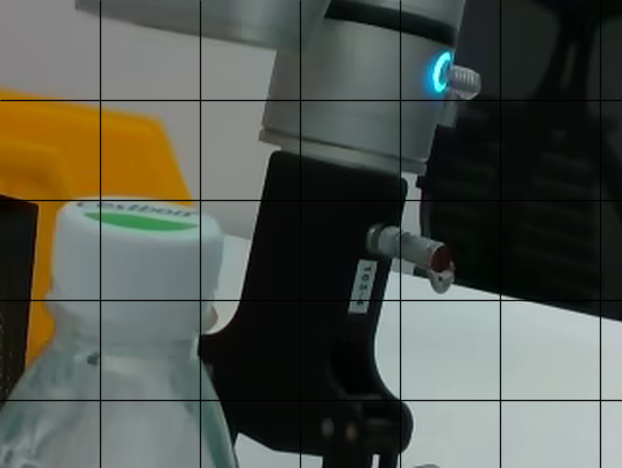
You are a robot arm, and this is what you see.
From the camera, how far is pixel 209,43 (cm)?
93.3 centimetres
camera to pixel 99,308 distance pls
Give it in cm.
20.5 centimetres
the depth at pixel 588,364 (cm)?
74.9 centimetres
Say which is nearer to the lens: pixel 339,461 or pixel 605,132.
Pixel 339,461
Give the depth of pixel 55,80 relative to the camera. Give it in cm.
96.6 centimetres
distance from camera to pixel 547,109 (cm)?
180.9 centimetres
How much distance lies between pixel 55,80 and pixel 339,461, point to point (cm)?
68.9 centimetres
